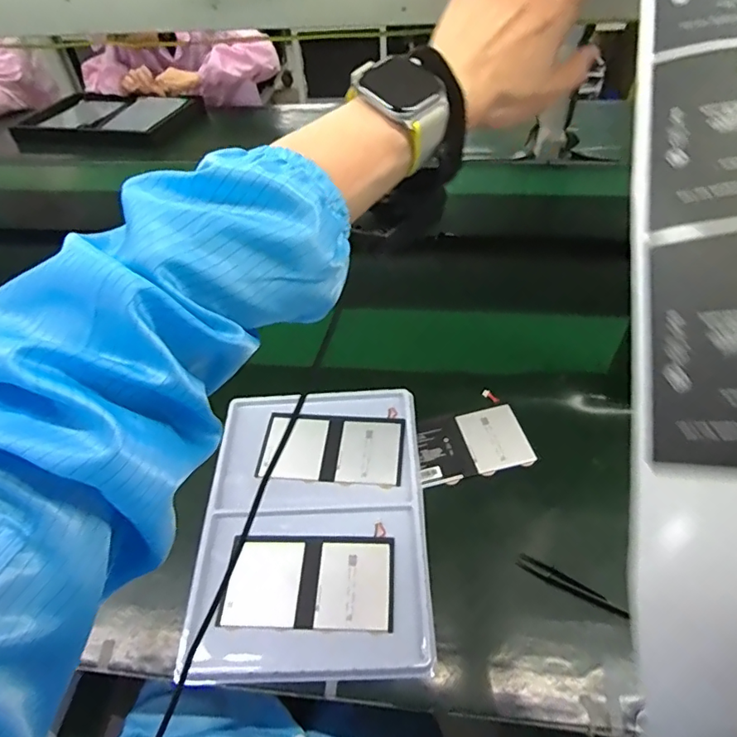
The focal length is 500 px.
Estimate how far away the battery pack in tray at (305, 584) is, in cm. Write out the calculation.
Endpoints: (228, 583), (393, 587)
True size ≈ 17.0 cm
Size in the image = sqrt((393 - 228)^2 + (587 - 583)^2) = 165 px
Depth = focal length * true size / size in the image = 500 * 17.0 / 165 = 51.5 cm
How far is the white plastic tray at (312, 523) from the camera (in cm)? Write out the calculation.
Endpoints: (311, 394), (311, 682)
True size ≈ 32.0 cm
Size in the image = 682 - 394 = 288 px
Depth = focal length * true size / size in the image = 500 * 32.0 / 288 = 55.6 cm
